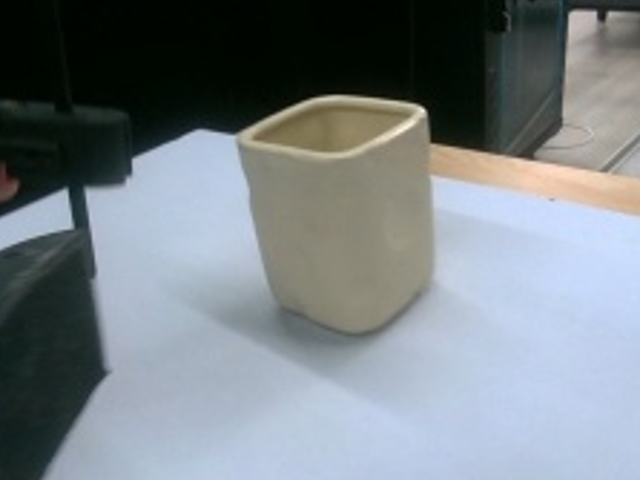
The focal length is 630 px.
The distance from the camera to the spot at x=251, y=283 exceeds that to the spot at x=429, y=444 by 0.137 meters.
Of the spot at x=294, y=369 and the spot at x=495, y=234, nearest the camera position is the spot at x=294, y=369.
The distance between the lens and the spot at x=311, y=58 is 1.344 meters.
